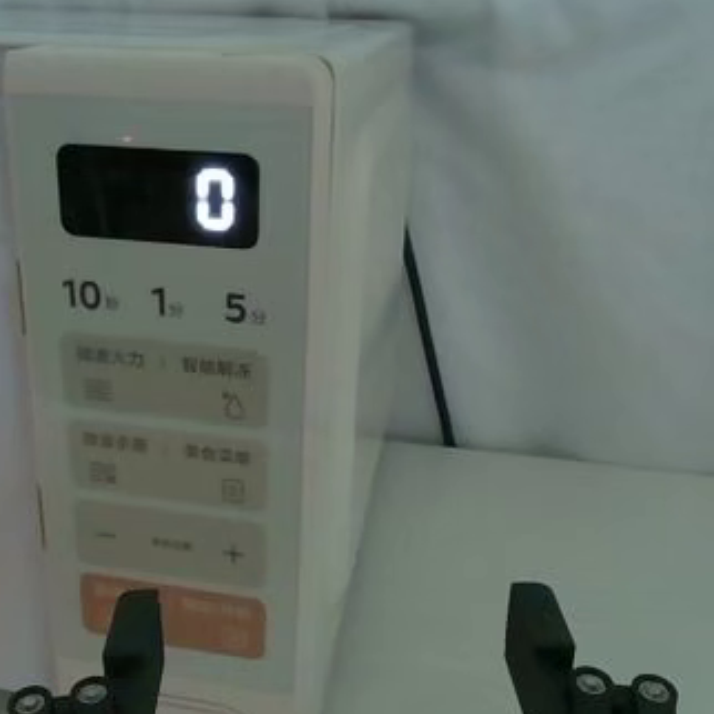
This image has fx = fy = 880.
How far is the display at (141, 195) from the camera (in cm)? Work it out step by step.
Real size ~ 5.2 cm
Opposite edges: (59, 190), (258, 202)
Size in the image = sqrt((258 - 59)**2 + (202 - 190)**2) = 199 px
Depth = focal length * real size / size in the image = 880 * 5.2 / 199 = 23.0 cm
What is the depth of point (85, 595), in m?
0.267
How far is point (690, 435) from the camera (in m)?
0.516
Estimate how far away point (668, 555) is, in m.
0.446
